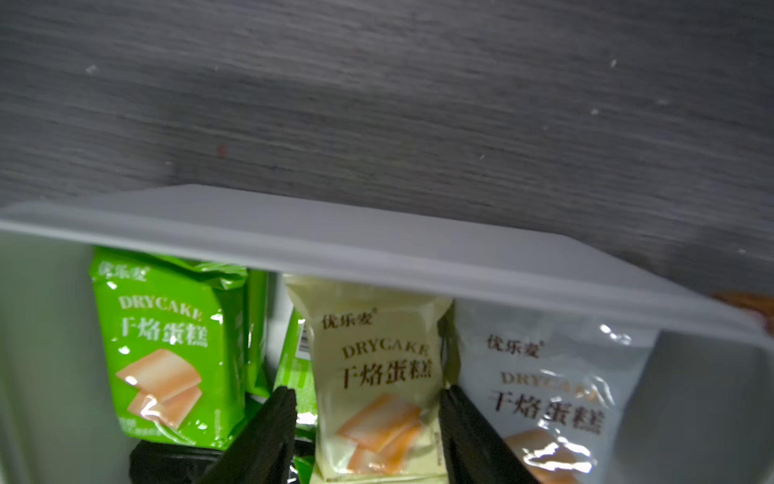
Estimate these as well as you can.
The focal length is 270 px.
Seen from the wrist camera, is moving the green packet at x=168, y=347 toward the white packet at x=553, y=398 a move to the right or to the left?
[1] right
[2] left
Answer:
1
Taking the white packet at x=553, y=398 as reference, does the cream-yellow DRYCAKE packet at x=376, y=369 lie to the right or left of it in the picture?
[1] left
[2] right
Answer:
1
